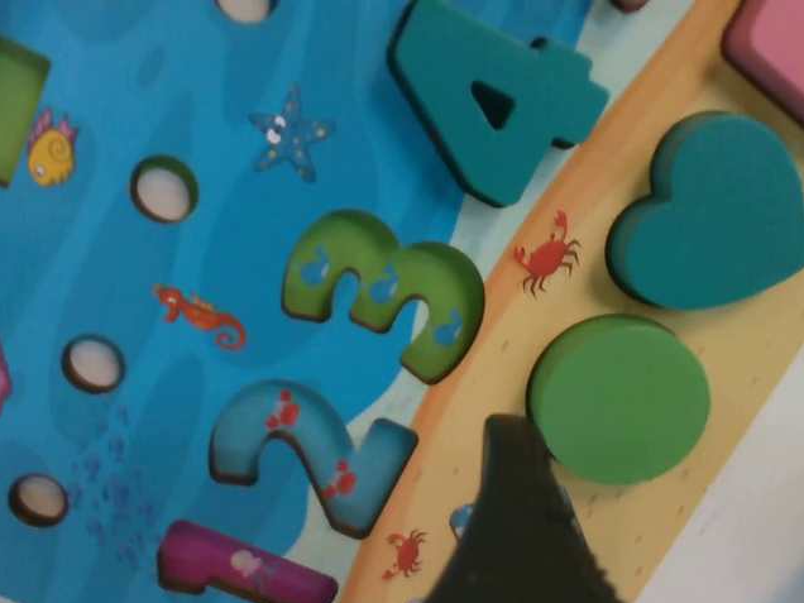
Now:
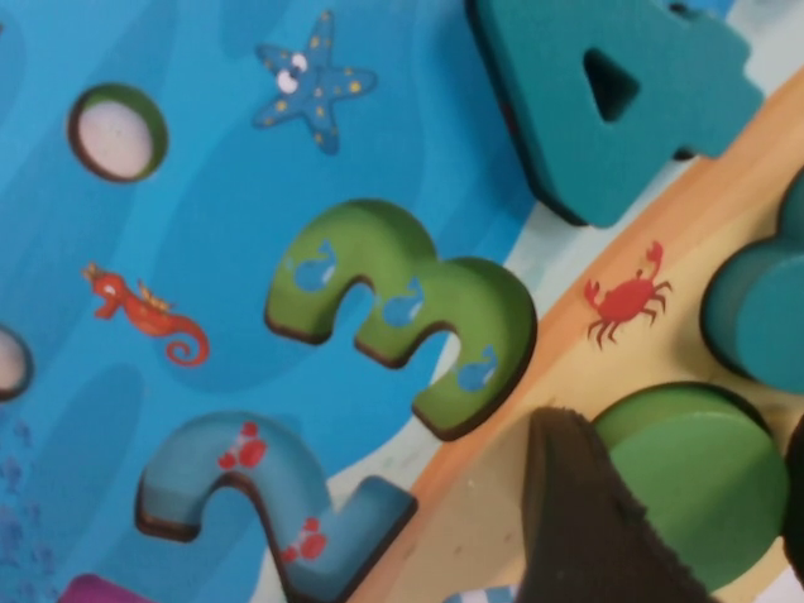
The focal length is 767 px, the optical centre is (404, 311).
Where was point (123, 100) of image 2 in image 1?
[165, 167]
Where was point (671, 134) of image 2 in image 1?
[545, 130]
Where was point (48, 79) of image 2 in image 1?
[113, 159]
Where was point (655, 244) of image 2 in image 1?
[560, 213]
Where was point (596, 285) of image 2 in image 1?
[521, 249]
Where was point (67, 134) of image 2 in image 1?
[130, 195]
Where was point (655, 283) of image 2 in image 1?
[566, 242]
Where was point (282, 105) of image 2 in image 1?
[272, 153]
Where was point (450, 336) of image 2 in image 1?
[420, 303]
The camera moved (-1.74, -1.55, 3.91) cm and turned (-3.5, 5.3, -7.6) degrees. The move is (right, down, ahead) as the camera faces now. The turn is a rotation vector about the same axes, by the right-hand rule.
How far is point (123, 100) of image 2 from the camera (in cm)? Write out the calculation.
Match in image 1: (165, 167)
Lens distortion: small
Without the rotation = (165, 167) rotated by (3.5, -5.3, 7.6) degrees = (106, 75)
Shift in y = 75 - 100 = -25 px
Pixels from centre = 75 - 311 = -236 px
Depth = (focal length * move down - pixels from centre * move ahead) / shift = (767 * (-1.55) - (-236) * 3.91) / (-25) = (-1188.85 - (-922.76)) / (-25) = -266.09 / (-25) = 10.6 cm
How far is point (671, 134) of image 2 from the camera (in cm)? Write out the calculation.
Match in image 1: (545, 130)
Lens distortion: small
Without the rotation = (545, 130) rotated by (3.5, -5.3, 7.6) degrees = (500, 99)
Shift in x = 500 - 671 = -171 px
Pixels from centre = 500 - 404 = 96 px
Depth = (focal length * move right - pixels from centre * move ahead) / shift = (767 * (-1.74) - 96 * 3.91) / (-171) = (-1334.58 - 375.36) / (-171) = -1709.94 / (-171) = 10.0 cm
